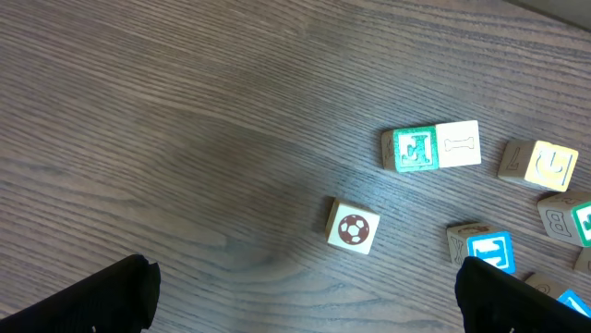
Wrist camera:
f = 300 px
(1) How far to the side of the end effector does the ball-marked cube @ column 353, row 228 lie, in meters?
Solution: right: 0.041 meters
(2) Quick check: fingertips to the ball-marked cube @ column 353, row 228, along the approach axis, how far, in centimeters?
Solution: 10.0 centimeters
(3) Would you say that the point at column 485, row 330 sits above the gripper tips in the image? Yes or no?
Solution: no
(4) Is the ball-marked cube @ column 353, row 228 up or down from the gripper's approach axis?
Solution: down
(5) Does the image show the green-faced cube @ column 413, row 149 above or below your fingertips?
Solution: above
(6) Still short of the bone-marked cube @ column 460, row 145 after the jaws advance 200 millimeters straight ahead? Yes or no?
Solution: no
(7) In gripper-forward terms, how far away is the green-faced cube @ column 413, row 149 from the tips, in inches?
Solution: 4.8 inches
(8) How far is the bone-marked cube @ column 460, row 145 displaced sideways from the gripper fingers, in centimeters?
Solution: right: 11.5 centimeters
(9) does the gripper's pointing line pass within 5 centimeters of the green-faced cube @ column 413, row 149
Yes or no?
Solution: no
